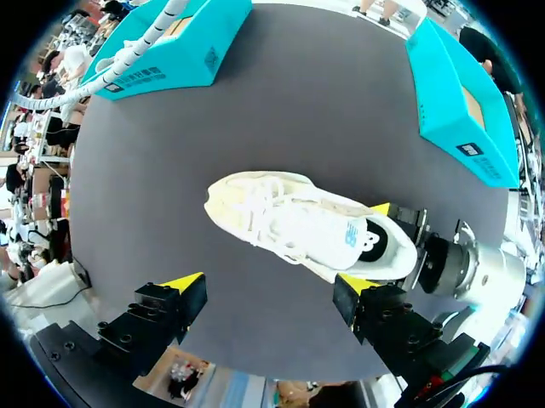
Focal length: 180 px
Between pixel (225, 139) and pixel (257, 181), which is further from where the shot was taken?
pixel (225, 139)

Distance of pixel (398, 258) from the lens? I need it in cm.
about 18.3 cm

Work out how far pixel (182, 237) is from the camera's viewpoint. I need it in cm.
about 29.6 cm

Pixel (195, 191) — depth? I need it in cm.
about 28.6 cm

What distance is pixel (201, 195) from the camera at? I need it in cm.
about 28.6 cm

Is pixel (387, 114) in excess of 10 cm from the lens?
yes

